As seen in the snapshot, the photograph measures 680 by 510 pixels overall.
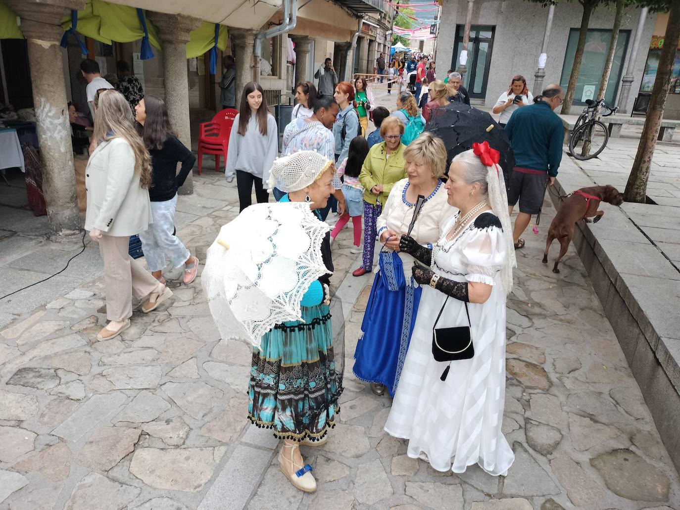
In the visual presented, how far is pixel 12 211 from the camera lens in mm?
6641

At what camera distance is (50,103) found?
17.7ft

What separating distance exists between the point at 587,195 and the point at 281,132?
8.04 metres

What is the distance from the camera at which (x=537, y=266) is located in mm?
6125

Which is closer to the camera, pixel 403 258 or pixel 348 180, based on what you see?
pixel 403 258

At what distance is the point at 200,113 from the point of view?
13.6 meters

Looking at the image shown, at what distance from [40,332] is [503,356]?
141 inches

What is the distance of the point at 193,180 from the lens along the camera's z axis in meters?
8.65

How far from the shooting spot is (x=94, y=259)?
5438mm

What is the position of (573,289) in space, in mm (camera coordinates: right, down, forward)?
(2598, 379, 5605)

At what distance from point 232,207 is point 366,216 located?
3155mm

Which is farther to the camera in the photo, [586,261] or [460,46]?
[460,46]

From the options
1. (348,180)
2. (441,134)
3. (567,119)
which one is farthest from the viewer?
(567,119)

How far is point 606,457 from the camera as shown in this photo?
10.2 ft

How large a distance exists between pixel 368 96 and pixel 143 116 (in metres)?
7.03

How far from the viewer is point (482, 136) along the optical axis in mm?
3654

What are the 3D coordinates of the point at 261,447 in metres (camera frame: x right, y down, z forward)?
(-0.48, 1.16, 3.04)

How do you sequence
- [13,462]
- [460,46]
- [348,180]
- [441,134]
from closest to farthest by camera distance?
[13,462] → [441,134] → [348,180] → [460,46]

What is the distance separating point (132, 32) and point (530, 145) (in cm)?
558

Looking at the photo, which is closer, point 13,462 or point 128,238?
point 13,462

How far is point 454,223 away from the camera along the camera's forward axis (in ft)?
8.86

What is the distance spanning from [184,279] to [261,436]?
7.98 feet

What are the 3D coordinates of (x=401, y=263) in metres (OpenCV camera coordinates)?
(0.39, 0.05, 3.19)
